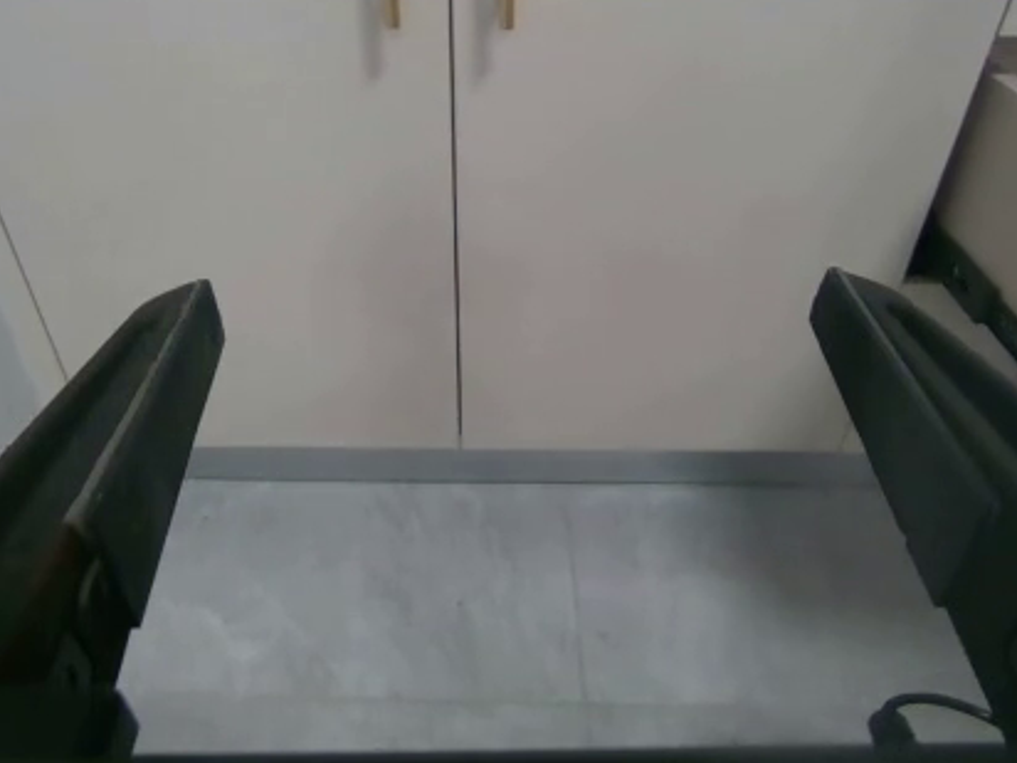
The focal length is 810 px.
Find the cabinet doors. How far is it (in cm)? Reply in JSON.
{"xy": [465, 132], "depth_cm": 65.2}
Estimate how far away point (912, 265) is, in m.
0.734
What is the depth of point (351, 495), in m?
0.986
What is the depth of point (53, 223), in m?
0.714
